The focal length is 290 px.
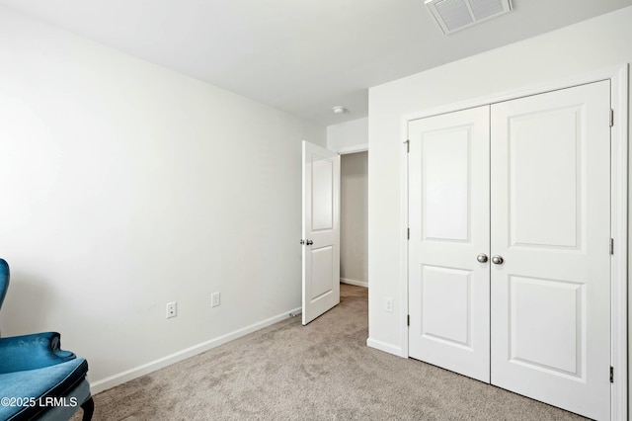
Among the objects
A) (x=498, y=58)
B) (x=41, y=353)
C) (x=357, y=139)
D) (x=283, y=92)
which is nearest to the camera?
(x=41, y=353)

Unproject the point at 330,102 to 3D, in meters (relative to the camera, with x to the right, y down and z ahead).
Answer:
(0.15, -1.16, 3.06)

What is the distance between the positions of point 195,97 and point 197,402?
2.38m

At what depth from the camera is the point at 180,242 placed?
2.44 metres

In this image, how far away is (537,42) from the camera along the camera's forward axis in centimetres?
191

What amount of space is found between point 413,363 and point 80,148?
2.95 meters

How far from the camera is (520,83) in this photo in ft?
6.44

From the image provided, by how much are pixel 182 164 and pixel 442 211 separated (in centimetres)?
221

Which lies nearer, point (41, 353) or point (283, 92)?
point (41, 353)

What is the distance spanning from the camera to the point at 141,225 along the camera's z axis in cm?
221

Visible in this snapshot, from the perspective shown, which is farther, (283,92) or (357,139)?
(357,139)

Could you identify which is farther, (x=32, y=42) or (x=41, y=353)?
(x=32, y=42)

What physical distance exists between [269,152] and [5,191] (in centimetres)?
207

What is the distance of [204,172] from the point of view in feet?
8.58

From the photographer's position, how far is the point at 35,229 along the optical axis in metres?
1.76

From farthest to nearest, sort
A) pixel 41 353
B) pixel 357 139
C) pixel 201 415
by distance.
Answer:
pixel 357 139 > pixel 201 415 > pixel 41 353

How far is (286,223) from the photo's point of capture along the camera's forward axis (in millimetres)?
3428

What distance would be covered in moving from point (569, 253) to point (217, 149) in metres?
2.82

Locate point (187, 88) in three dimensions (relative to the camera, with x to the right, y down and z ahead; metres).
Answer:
(-1.12, -1.06, 2.48)

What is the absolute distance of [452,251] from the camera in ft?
7.32

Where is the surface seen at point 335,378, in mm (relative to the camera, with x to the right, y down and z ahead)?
(144, 1247, 2127)

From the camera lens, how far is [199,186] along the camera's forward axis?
2.58 metres

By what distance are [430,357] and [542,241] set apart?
1.22 metres
